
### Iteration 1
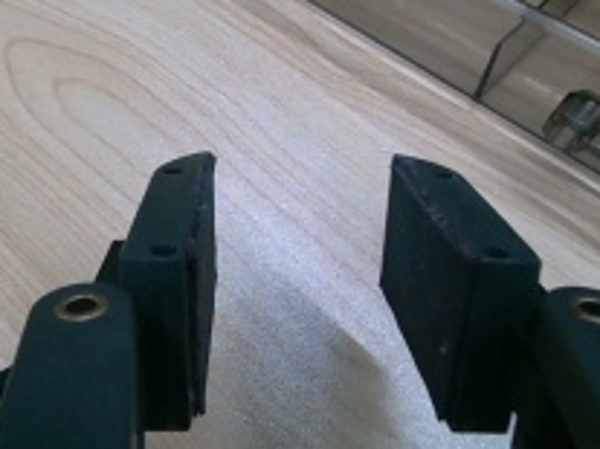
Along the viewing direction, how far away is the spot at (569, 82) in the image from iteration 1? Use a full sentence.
Along the camera's viewing axis, the spot at (569, 82) in the image from iteration 1 is 5.4 inches out.
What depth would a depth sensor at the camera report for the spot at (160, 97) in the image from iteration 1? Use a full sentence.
The depth of the spot at (160, 97) in the image from iteration 1 is 6.0 inches.

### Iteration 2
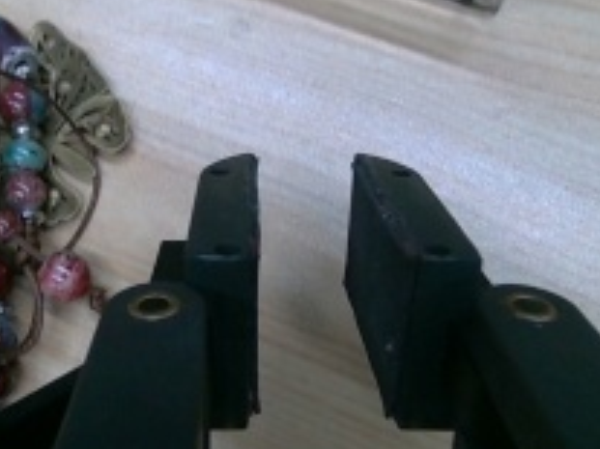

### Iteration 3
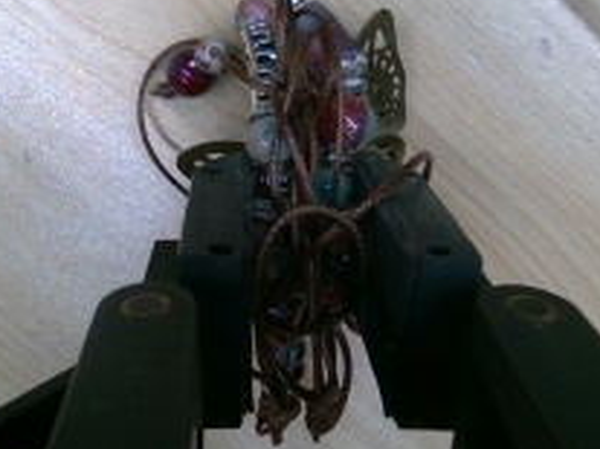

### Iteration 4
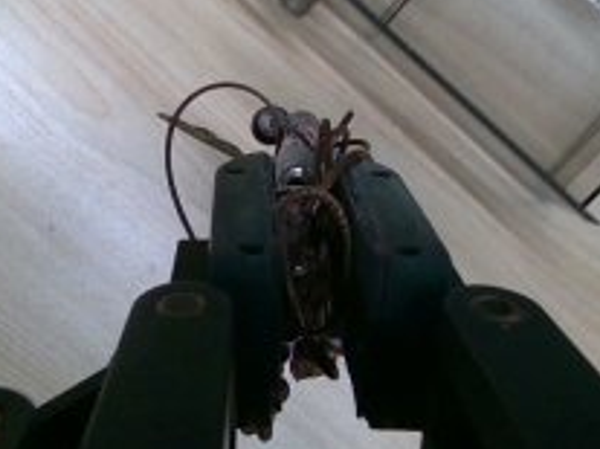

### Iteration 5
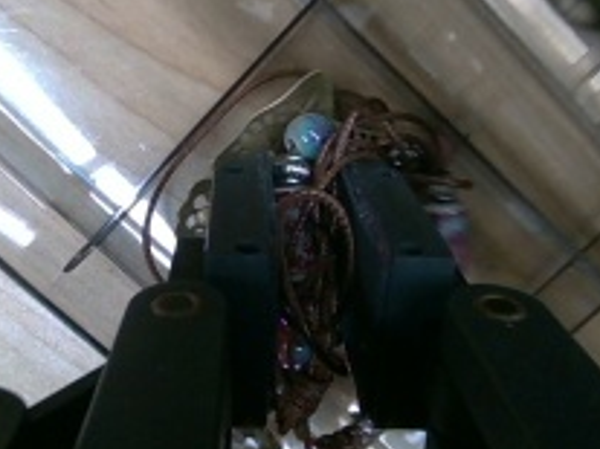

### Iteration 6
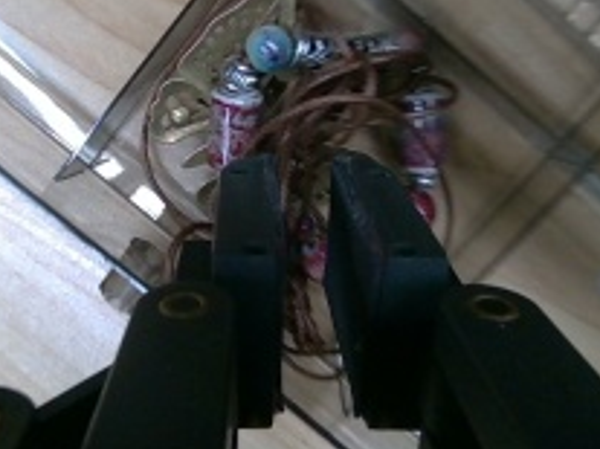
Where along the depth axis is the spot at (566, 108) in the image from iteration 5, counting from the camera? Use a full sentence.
The spot at (566, 108) in the image from iteration 5 appears at a camera distance of 5.0 inches.
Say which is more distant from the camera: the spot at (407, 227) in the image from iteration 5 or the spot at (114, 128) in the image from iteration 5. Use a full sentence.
Checking the spot at (407, 227) in the image from iteration 5 against the spot at (114, 128) in the image from iteration 5, the farther from the camera turns out to be the spot at (114, 128) in the image from iteration 5.
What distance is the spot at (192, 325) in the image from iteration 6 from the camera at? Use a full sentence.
From the look of it, the spot at (192, 325) in the image from iteration 6 is 2.7 inches from the camera.
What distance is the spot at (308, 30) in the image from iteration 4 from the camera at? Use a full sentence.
The distance between the lens and the spot at (308, 30) in the image from iteration 4 is 7.4 inches.
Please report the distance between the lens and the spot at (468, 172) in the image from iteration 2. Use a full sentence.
The spot at (468, 172) in the image from iteration 2 is at a depth of 5.1 inches.
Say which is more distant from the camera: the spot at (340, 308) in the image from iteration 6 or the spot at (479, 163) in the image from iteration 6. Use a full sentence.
In terms of distance to the camera, between the spot at (340, 308) in the image from iteration 6 and the spot at (479, 163) in the image from iteration 6 the larger belongs to the spot at (479, 163) in the image from iteration 6.
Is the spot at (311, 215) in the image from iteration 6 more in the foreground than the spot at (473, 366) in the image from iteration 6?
no
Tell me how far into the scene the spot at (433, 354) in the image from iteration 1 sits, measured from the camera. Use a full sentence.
The range from the camera to the spot at (433, 354) in the image from iteration 1 is 3.3 inches.
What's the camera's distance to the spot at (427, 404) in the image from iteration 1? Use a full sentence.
The spot at (427, 404) in the image from iteration 1 has a depth from the camera of 4.5 inches.
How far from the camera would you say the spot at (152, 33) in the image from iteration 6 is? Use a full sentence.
Seen from the camera, the spot at (152, 33) in the image from iteration 6 lies at a depth of 5.0 inches.
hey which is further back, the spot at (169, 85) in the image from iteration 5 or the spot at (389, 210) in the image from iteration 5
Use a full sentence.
Between the spot at (169, 85) in the image from iteration 5 and the spot at (389, 210) in the image from iteration 5, the one lying at greater depth is the spot at (169, 85) in the image from iteration 5.
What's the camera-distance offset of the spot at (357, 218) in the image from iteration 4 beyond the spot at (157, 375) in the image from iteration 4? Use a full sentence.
With the spot at (157, 375) in the image from iteration 4 set to zero depth, the spot at (357, 218) in the image from iteration 4 sits at 1.1 inches.
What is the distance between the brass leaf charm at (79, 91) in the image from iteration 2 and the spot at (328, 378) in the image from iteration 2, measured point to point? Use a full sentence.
Between the brass leaf charm at (79, 91) in the image from iteration 2 and the spot at (328, 378) in the image from iteration 2, the distance is 3.1 inches.
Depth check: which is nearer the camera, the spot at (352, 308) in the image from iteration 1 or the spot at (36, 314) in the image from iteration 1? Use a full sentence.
Looking at the spot at (352, 308) in the image from iteration 1 and the spot at (36, 314) in the image from iteration 1, what sits nearer the lens is the spot at (36, 314) in the image from iteration 1.
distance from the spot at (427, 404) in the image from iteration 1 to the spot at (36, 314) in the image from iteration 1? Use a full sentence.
The estimated distance from the spot at (36, 314) in the image from iteration 1 to the spot at (427, 404) in the image from iteration 1 is 2.9 inches.
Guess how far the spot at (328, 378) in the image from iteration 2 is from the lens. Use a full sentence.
In camera coordinates, the spot at (328, 378) in the image from iteration 2 has a depth of 4.7 inches.
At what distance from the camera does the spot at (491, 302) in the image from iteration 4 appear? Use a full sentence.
Looking through the camera, the spot at (491, 302) in the image from iteration 4 is about 2.9 inches away.
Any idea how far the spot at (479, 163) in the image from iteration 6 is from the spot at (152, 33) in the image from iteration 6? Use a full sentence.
The estimated distance from the spot at (152, 33) in the image from iteration 6 to the spot at (479, 163) in the image from iteration 6 is 2.9 inches.
